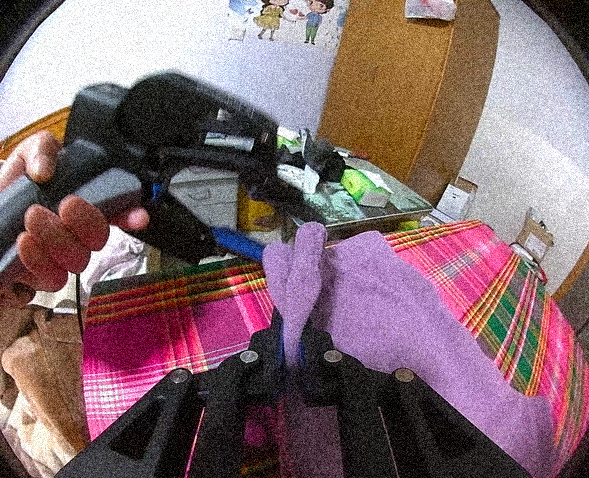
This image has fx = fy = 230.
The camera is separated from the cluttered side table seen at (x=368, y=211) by 582 mm.
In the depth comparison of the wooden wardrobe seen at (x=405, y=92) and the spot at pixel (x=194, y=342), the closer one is the spot at pixel (x=194, y=342).
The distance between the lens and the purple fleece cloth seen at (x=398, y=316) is 151 mm.
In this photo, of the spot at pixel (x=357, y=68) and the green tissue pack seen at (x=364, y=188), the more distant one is the spot at pixel (x=357, y=68).
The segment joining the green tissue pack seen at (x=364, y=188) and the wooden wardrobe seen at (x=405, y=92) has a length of 677 mm.
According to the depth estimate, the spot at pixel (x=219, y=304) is 160 mm from the camera.
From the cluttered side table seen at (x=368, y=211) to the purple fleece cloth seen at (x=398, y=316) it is 477 mm.
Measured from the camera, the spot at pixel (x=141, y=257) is 529 mm away.
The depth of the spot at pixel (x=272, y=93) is 1167 mm.
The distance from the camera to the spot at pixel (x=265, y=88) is 1126 mm.
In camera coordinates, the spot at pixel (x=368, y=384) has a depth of 62 mm.
